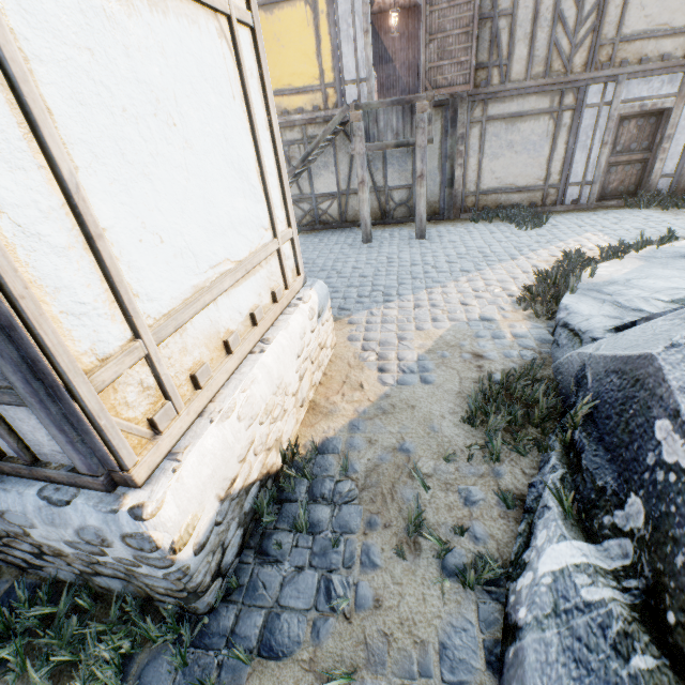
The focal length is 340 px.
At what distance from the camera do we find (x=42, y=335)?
1419mm

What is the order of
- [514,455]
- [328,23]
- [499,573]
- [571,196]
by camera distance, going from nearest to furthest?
[499,573] < [514,455] < [328,23] < [571,196]

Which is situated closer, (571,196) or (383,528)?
(383,528)

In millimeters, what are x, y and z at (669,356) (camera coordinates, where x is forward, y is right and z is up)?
(2223, 2122, -94)

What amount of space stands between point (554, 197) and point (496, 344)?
7.57 m

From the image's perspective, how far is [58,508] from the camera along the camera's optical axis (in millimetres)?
1910

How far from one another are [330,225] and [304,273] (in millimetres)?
7062

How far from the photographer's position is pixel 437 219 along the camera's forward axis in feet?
33.4

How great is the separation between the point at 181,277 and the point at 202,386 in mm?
759

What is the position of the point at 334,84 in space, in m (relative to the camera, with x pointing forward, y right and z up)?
(8.84, -0.21, 6.67)

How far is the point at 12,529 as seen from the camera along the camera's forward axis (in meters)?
2.12

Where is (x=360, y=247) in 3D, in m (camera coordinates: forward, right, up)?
(8.77, 0.45, 2.43)

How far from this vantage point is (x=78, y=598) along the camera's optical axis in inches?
94.4

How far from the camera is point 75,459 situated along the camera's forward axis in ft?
5.94

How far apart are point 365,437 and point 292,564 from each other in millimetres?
1273

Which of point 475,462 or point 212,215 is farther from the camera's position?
point 475,462

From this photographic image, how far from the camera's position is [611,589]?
6.31ft

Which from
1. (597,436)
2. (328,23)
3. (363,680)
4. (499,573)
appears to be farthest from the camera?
(328,23)

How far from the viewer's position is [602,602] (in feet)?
6.07

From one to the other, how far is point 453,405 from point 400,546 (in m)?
1.63

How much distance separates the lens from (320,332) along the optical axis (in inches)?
165

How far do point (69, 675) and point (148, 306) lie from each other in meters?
2.25

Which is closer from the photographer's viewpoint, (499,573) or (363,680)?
(363,680)
